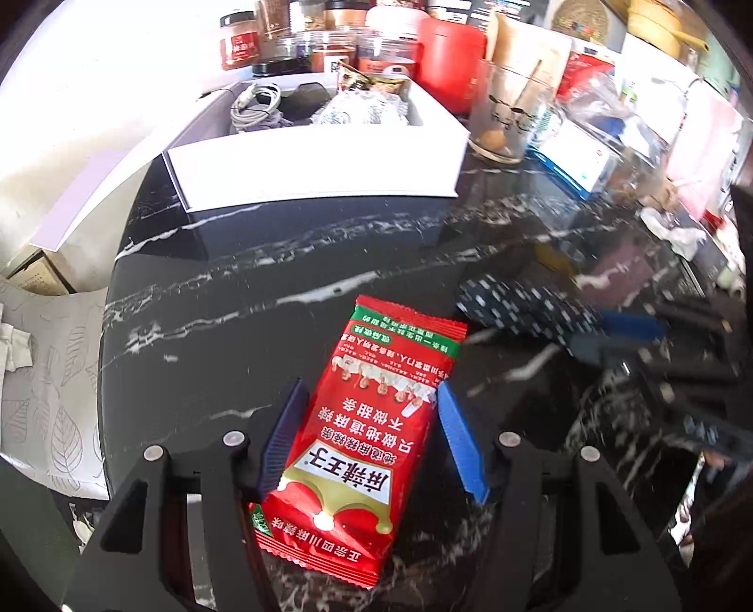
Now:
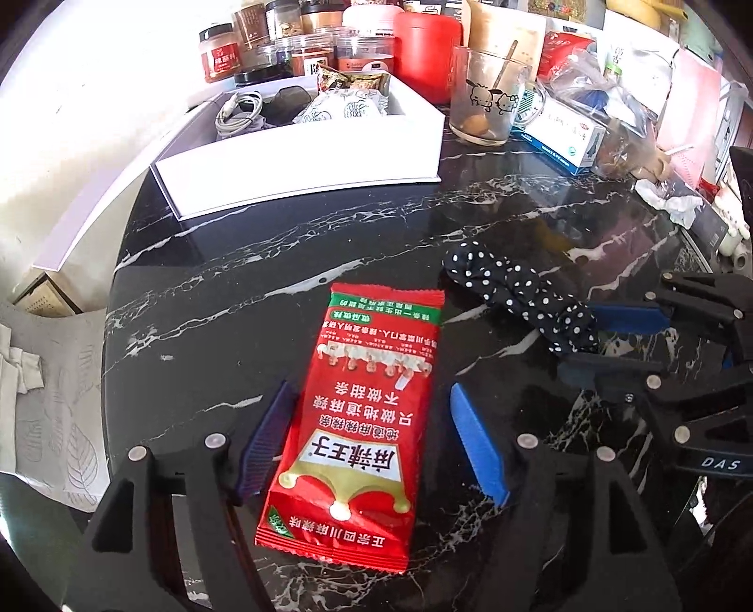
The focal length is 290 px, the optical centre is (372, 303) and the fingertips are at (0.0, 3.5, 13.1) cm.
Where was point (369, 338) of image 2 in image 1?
[385, 360]
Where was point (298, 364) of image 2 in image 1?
[311, 373]
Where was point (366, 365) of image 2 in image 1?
[377, 386]
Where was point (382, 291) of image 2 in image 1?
[405, 313]
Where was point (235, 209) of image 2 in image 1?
[246, 205]
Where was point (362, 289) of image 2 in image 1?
[386, 307]
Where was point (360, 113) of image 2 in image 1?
[379, 118]
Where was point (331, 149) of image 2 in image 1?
[352, 155]
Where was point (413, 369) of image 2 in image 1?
[423, 398]
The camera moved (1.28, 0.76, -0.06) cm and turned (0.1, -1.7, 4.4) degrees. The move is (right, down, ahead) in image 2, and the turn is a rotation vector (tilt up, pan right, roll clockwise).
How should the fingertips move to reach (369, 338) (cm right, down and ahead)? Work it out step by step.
Match in image 1: (385, 360)
Lens distortion: small
Corrected for the turn = (385, 360) rotated by (-0.1, 1.7, -4.4) degrees = (398, 359)
Parallax in x = 398 − 369 = 29 px
Pixels from centre = 398 − 372 = 26 px
Depth = (focal length × move right − pixels from centre × move ahead) ÷ parallax = (290 × 1.28 − 26 × (-0.06)) ÷ 29 = (371.2 − (-1.56)) ÷ 29 = 372.76 ÷ 29 = 12.9 cm
Right of the camera = (x − centre x) × depth ÷ focal length = (369 − 372) × 12.9 ÷ 290 = -0.1 cm
Down from the camera = (y − centre y) × depth ÷ focal length = (338 − 303) × 12.9 ÷ 290 = 1.6 cm
Offset = (right, down, depth) − fingertips = (-0.1, 1.6, 12.9) − (0.0, 3.5, 13.1) = (-0.1, -1.9, -0.2) cm
Between the fingers? no
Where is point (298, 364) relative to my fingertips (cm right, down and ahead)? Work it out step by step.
Match in image 1: (311, 373)
Lens distortion: small
Corrected for the turn = (311, 373) rotated by (-0.1, 1.7, -4.4) degrees = (325, 377)
Parallax in x = 325 − 298 = 27 px
Pixels from centre = 325 − 372 = -47 px
Depth = (focal length × move right − pixels from centre × move ahead) ÷ parallax = (290 × 1.28 − (-47) × (-0.06)) ÷ 27 = (371.2 − 2.82) ÷ 27 = 368.38 ÷ 27 = 13.6 cm
Right of the camera ≈ -3.6 cm
Down from the camera ≈ 3.0 cm
Offset = (right, down, depth) − fingertips = (-3.6, 3.0, 13.6) − (0.0, 3.5, 13.1) = (-3.6, -0.5, 0.5) cm
Between the fingers? maybe
